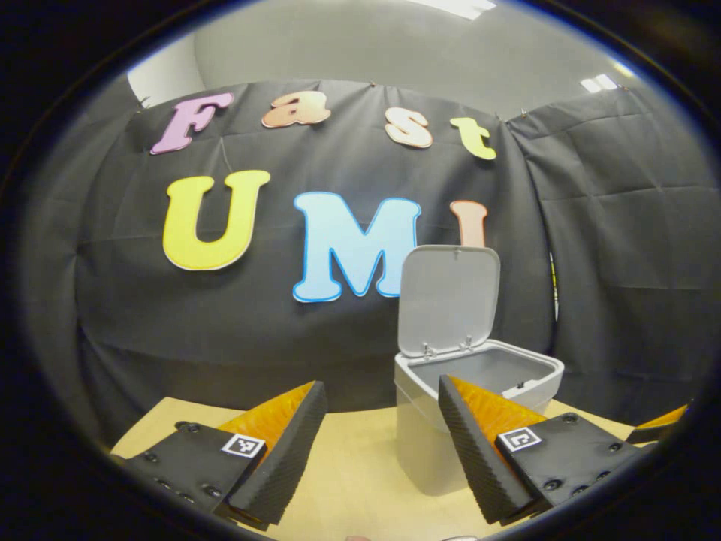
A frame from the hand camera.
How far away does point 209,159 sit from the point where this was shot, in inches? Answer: Maybe 23.8 in.
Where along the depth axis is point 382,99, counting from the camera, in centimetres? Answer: About 77.9 cm from the camera.
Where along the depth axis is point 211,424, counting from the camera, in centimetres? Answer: Looks like 42.4 cm.
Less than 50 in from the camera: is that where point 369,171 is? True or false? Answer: True
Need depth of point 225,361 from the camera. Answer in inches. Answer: About 21.4 in.
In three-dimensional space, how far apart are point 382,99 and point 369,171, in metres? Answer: Straight line: 0.459 m.
